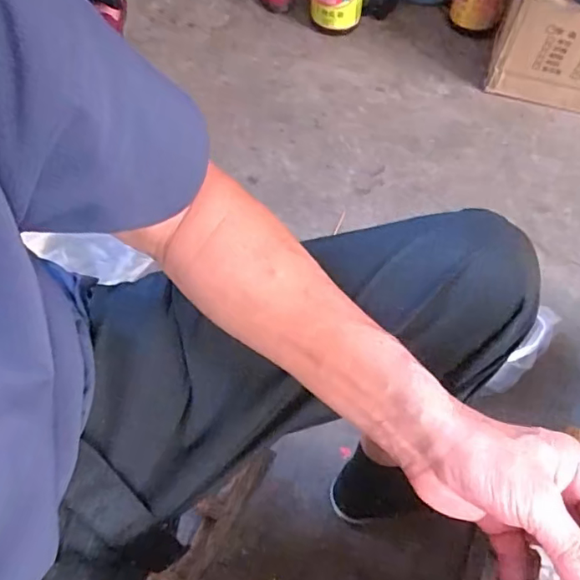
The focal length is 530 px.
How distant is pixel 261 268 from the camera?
1.134 feet

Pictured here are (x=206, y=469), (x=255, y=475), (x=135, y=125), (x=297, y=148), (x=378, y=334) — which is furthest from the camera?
(x=297, y=148)

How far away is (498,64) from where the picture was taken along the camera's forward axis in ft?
3.38

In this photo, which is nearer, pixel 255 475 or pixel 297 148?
pixel 255 475

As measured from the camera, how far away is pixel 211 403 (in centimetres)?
39.5

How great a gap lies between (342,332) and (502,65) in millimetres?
924

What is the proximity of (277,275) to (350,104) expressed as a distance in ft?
2.65

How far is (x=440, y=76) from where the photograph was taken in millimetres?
1103

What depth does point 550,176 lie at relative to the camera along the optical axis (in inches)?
38.20

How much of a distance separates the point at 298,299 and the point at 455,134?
82.6 centimetres

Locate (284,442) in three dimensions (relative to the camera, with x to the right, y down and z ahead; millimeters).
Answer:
(-5, 220, 761)

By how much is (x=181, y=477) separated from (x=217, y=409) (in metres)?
0.05

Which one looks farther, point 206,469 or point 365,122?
point 365,122

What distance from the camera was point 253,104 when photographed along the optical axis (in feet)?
3.65

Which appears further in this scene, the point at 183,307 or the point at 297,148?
the point at 297,148

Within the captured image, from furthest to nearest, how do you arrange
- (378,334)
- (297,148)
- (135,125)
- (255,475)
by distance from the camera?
1. (297,148)
2. (255,475)
3. (378,334)
4. (135,125)

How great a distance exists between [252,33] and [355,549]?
102.5cm

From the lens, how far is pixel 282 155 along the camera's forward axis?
1030mm

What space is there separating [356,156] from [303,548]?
65.7 cm

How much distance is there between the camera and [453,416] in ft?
0.96

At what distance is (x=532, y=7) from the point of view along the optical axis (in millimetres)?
913

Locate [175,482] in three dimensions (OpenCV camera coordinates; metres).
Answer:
(-0.081, 0.139, 0.385)

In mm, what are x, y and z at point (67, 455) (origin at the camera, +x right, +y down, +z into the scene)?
(-132, 100, 325)
